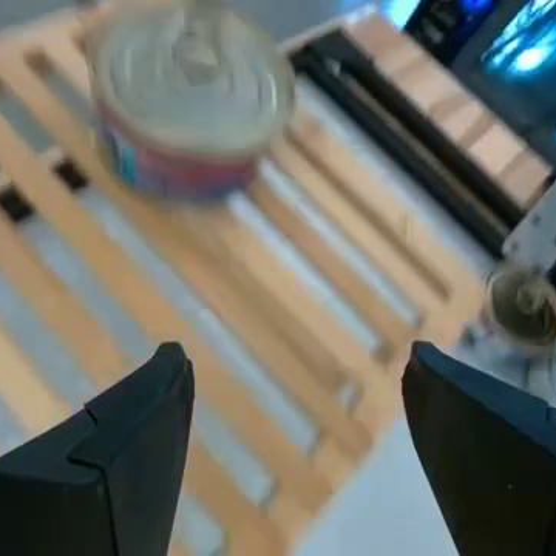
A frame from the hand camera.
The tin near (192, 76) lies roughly 146 millimetres from the fingertips.
